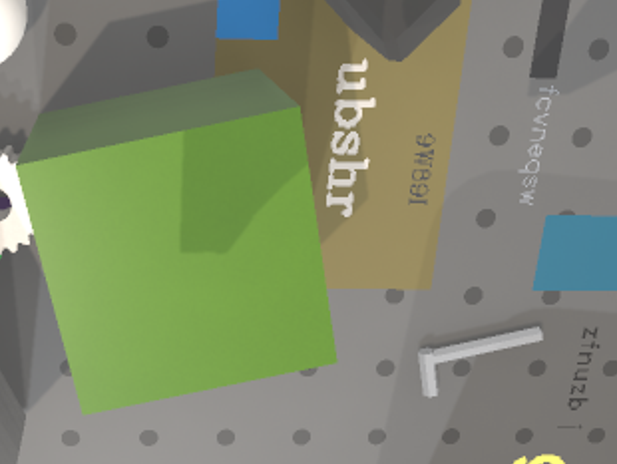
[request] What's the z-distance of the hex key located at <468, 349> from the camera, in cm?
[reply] 24.7
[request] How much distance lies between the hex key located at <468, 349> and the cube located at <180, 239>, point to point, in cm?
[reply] 10.6
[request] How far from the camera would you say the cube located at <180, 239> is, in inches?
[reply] 6.7
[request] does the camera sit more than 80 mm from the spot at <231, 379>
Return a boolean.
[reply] True
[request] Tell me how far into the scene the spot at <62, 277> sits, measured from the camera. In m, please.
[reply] 0.168
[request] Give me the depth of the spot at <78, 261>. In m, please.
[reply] 0.168
